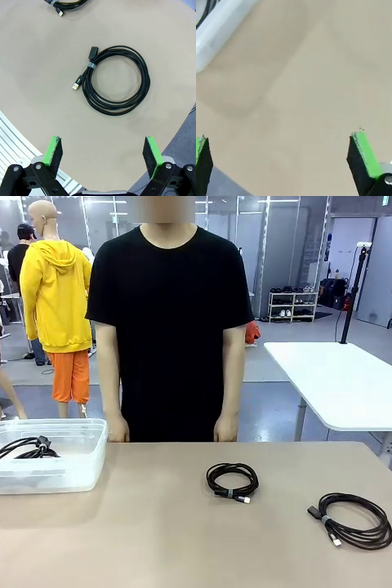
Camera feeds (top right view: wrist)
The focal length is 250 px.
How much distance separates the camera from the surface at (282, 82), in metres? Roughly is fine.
0.40 m or so.
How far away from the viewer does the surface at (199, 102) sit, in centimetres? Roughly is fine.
Maybe 39 cm.
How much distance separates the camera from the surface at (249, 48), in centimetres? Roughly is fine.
About 40 cm.
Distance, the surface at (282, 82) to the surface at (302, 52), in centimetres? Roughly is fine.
Estimated: 6 cm.
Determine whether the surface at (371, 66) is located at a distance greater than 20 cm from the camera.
yes
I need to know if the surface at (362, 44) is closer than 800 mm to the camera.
yes
